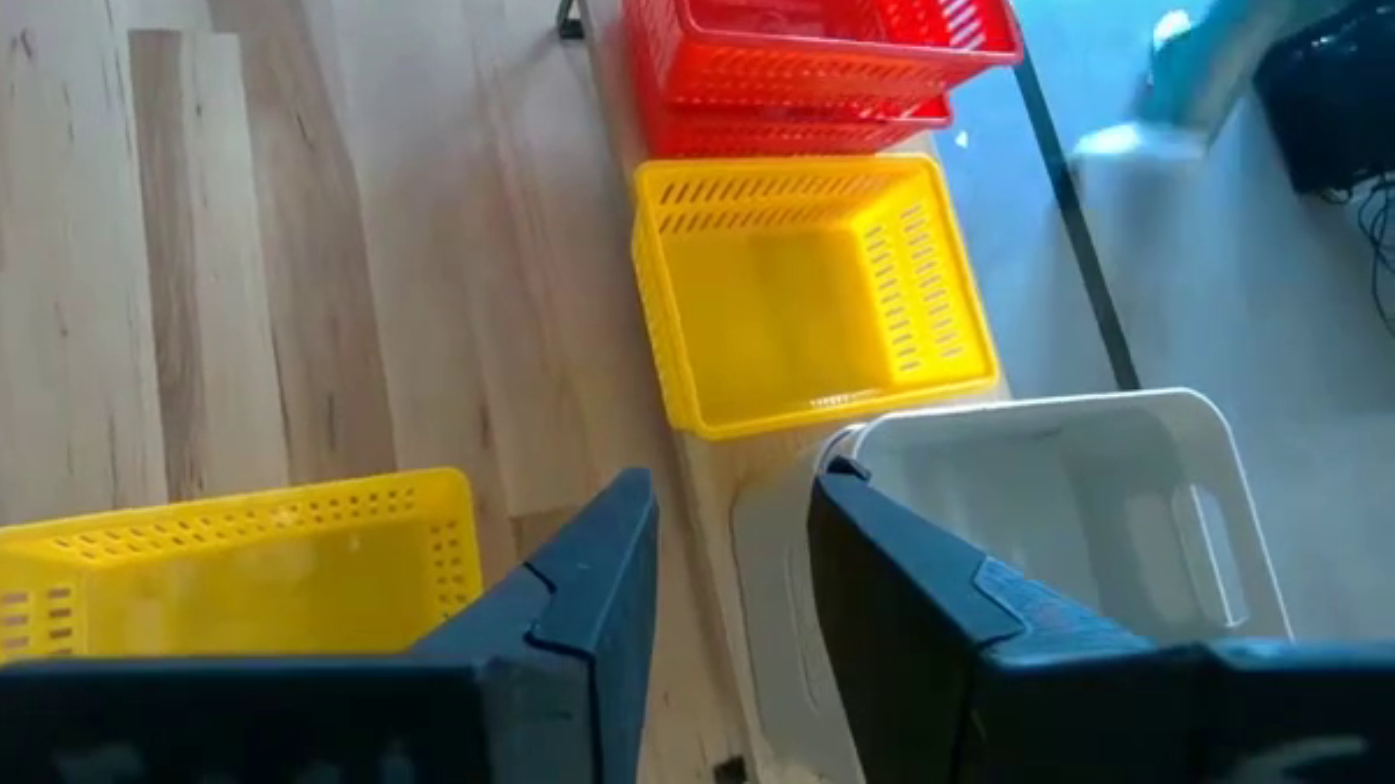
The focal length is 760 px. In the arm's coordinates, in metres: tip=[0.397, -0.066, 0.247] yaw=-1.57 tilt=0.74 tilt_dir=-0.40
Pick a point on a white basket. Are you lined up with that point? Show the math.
White basket: at (1087, 483)
Going straight down, the gripper lands at: (496, 575)
Error right in the picture ≈ 0.283 m
Error up in the picture ≈ 0.047 m
Picture right, in the arm's axes = (cos(yaw), sin(yaw)) = (cos(-1.57), sin(-1.57)) = (0.001, -1.000)
Picture up, in the arm's axes = (-sin(yaw), cos(yaw)) = (1.000, 0.001)
Move = error right × picture right + error up × picture up = 0.283 × (0.001, -1.000) + 0.047 × (1.000, 0.001) = (0.047, -0.283) m
New position = tip + move = (0.397, -0.066) + (0.047, -0.283) = (0.444, -0.349) m
Length of the move = √(0.047² + (-0.283)²) = 0.287 m
Lined up (within 0.02 m)? 0.287 ≥ 0.02, so no
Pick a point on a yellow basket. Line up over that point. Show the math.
Yellow basket: at (799, 253)
Going straight down, the gripper lands at: (496, 575)
Error right in the picture ≈ 0.159 m
Error up in the picture ≈ 0.181 m
Picture right, in the arm's axes = (cos(yaw), sin(yaw)) = (cos(-1.57), sin(-1.57)) = (0.001, -1.000)
Picture up, in the arm's axes = (-sin(yaw), cos(yaw)) = (1.000, 0.001)
Move = error right × picture right + error up × picture up = 0.159 × (0.001, -1.000) + 0.181 × (1.000, 0.001) = (0.181, -0.159) m
New position = tip + move = (0.397, -0.066) + (0.181, -0.159) = (0.578, -0.225) m
Length of the move = √(0.181² + (-0.159)²) = 0.241 m
Lined up already (within 0.02 m)? 0.241 ≥ 0.02, so no
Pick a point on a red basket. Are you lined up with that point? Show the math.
Red basket: at (897, 15)
Going straight down, the gripper lands at: (496, 575)
Error right in the picture ≈ 0.205 m
Error up in the picture ≈ 0.324 m
Picture right, in the arm's axes = (cos(yaw), sin(yaw)) = (cos(-1.57), sin(-1.57)) = (0.001, -1.000)
Picture up, in the arm's axes = (-sin(yaw), cos(yaw)) = (1.000, 0.001)
Move = error right × picture right + error up × picture up = 0.205 × (0.001, -1.000) + 0.324 × (1.000, 0.001) = (0.324, -0.205) m
New position = tip + move = (0.397, -0.066) + (0.324, -0.205) = (0.721, -0.271) m
Length of the move = √(0.324² + (-0.205)²) = 0.383 m
Lined up (within 0.02 m)? 0.383 ≥ 0.02, so no
